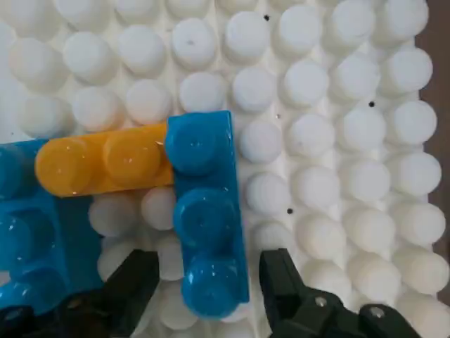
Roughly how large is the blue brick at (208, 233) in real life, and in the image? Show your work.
Physical span: about 8.8 cm
Edge pixels: (196, 113), (217, 318)
Span in the image = sqrt((217 - 196)^2 + (318 - 113)^2) = 206 px
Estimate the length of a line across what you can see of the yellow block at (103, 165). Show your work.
Physical span: about 2.9 cm
Edge pixels: (98, 133), (107, 191)
Span in the image = sqrt((107 - 98)^2 + (191 - 133)^2) = 59 px
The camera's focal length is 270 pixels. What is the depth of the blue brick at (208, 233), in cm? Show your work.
Depth = focal length * physical span / span in the image = 270 * 8.8 / 206 = 11.5 cm
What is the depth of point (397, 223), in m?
0.17
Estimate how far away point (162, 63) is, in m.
0.16
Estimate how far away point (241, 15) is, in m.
0.16
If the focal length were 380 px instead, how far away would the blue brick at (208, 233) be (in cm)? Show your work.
Depth = focal length * physical span / span in the image = 380 * 8.8 / 206 = 16.2 cm
